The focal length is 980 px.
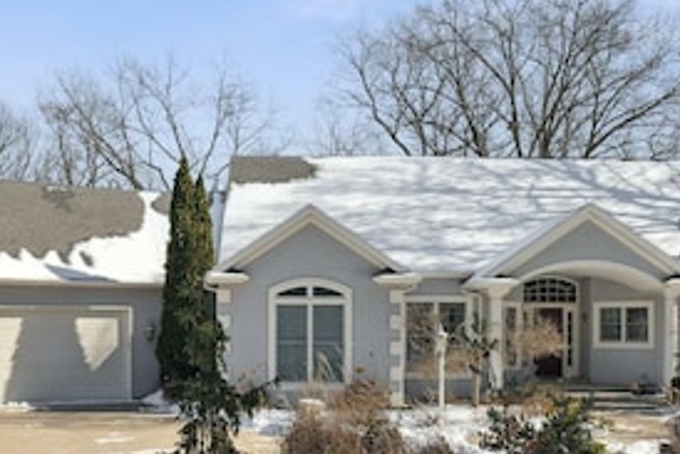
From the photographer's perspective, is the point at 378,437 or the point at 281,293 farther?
the point at 281,293

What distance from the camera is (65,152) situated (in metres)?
40.0

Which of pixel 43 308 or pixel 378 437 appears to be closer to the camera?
pixel 378 437

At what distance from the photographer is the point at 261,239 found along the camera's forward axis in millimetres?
19077

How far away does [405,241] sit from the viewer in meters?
21.2

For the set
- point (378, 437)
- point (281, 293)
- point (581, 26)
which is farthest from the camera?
point (581, 26)

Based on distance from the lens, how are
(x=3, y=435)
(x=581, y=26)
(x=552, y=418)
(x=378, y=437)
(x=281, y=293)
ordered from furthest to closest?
(x=581, y=26)
(x=281, y=293)
(x=3, y=435)
(x=552, y=418)
(x=378, y=437)

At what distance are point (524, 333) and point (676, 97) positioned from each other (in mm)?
18471

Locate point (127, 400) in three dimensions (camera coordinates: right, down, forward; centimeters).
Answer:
(-469, 383, 2162)

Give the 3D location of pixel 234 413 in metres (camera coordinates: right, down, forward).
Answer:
(-0.91, 1.61, 8.49)

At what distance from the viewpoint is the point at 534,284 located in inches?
846

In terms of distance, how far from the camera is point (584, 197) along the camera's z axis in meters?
23.3

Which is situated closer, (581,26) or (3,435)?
(3,435)

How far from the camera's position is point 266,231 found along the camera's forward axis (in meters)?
19.5

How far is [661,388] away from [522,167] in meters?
6.96

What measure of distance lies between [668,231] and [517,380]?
531cm

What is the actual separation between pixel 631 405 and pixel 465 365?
10.6 ft

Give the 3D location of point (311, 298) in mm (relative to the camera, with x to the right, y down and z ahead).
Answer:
(-576, 1431, 19570)

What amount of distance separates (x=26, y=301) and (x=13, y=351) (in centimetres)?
109

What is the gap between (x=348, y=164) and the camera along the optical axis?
24845mm

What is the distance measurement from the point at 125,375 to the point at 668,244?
12.3 metres

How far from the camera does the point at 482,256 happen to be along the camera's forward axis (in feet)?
67.7

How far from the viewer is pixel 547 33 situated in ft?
113
